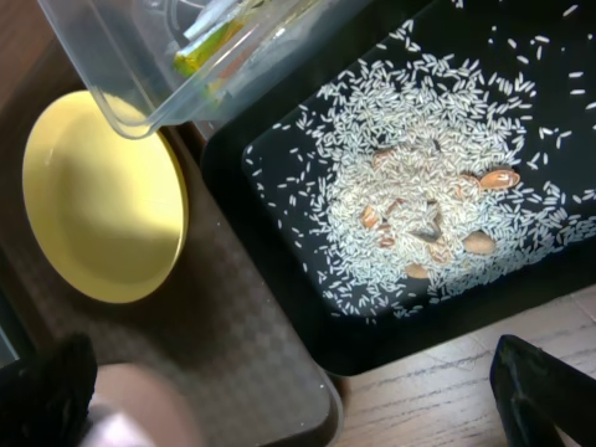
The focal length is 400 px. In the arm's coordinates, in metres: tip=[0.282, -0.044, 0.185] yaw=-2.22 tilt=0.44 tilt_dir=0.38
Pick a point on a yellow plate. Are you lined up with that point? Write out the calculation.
Yellow plate: pixel (106, 193)
Where the gripper would land: (397, 220)
Error right in the picture ~ -0.257 m
Error up in the picture ~ 0.003 m
Picture right, in the arm's axes = (cos(yaw), sin(yaw)) = (cos(-2.22), sin(-2.22)) = (-0.605, -0.797)
Picture up, in the arm's axes = (-sin(yaw), cos(yaw)) = (0.797, -0.605)
Move = error right * picture right + error up * picture up = -0.257 * (-0.605, -0.797) + 0.003 * (0.797, -0.605) = (0.158, 0.203) m
Target = tip + move = (0.282, -0.044) + (0.158, 0.203) = (0.440, 0.159) m
Distance to move = sqrt(0.158**2 + 0.203**2) = 0.257 m
Lined up (within 0.02 m)? 0.257 >= 0.02, so no
